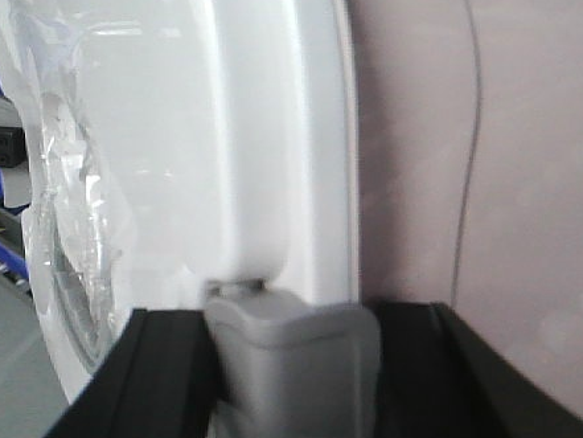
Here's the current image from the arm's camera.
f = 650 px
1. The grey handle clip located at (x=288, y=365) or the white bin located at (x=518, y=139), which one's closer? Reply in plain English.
The closer one is the grey handle clip.
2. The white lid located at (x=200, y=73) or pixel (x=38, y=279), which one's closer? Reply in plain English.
The closer one is the white lid located at (x=200, y=73).
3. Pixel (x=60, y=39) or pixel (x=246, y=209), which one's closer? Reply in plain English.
The closer one is pixel (x=246, y=209).
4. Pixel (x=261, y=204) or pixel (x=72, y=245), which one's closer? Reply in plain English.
The closer one is pixel (x=261, y=204).
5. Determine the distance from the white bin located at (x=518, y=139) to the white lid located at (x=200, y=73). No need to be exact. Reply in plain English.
Around 6 cm.
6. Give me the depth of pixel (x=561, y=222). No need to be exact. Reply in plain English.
Maybe 14 cm.
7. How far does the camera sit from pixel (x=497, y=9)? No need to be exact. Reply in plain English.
Approximately 13 cm.
